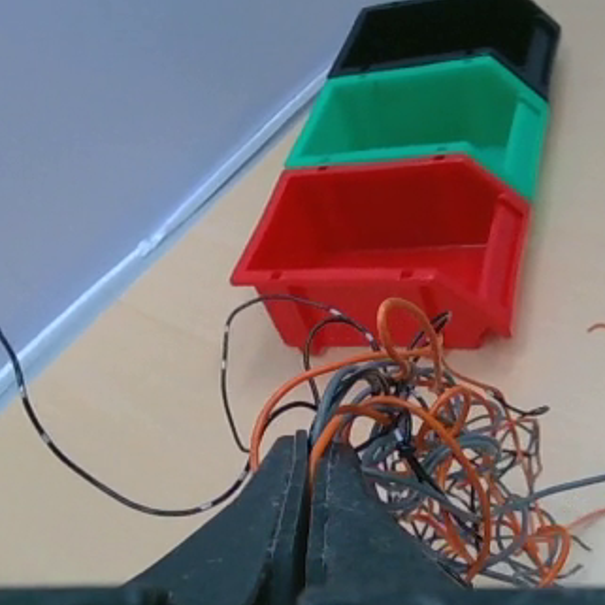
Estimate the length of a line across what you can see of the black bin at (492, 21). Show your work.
Actual size: about 18.2 cm
Edge pixels: (354, 23), (557, 44)
Apparent size = sqrt((557 - 354)^2 + (44 - 23)^2) = 204 px
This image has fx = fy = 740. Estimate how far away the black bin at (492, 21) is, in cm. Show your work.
Distance from the camera = focal length * actual size / apparent size = 740 * 18.2 / 204 = 66.0 cm
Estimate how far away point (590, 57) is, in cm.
66.6
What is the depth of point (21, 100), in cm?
57.2
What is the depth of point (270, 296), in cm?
49.1
